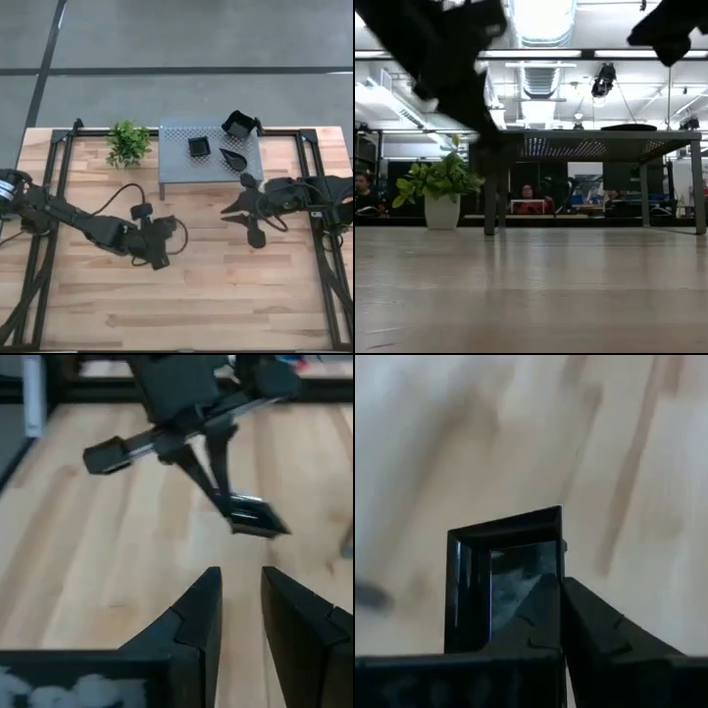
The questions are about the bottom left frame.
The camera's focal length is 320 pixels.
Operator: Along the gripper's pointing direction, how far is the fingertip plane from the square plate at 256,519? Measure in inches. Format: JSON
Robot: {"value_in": 7}
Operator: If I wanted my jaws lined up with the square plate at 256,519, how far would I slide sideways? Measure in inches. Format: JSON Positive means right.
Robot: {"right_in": 1}
